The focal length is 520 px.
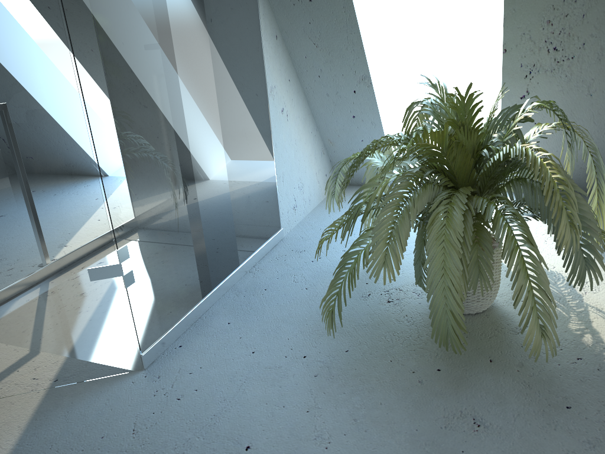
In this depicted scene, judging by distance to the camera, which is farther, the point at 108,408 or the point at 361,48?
the point at 361,48

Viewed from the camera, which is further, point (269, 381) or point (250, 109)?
point (250, 109)

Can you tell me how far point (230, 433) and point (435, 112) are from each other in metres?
1.28

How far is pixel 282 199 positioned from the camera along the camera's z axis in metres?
2.88

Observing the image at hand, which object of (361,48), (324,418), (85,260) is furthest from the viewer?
(361,48)

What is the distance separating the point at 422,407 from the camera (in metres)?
1.58

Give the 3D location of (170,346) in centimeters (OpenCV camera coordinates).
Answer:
(-50, 45, 200)

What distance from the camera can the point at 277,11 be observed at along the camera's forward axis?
2.61 metres

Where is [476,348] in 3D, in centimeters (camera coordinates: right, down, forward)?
(61, 42, 183)

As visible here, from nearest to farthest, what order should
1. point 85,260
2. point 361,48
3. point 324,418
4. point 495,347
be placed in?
point 324,418
point 85,260
point 495,347
point 361,48

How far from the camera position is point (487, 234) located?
176 centimetres

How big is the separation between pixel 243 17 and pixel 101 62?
0.95m

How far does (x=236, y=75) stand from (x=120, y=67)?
2.47ft

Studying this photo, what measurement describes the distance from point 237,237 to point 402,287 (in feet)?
2.57

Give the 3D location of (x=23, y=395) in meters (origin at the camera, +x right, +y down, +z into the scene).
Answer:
(-0.95, 0.57, 1.78)

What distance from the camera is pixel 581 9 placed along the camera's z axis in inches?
86.8

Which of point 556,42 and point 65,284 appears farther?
point 556,42

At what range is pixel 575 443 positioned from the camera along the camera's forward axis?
140cm

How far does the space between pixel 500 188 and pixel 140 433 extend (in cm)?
139

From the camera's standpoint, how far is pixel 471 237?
1.67 meters

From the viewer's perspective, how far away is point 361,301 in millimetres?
2194

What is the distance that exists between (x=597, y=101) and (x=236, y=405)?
2.25 meters

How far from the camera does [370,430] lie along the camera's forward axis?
4.94ft
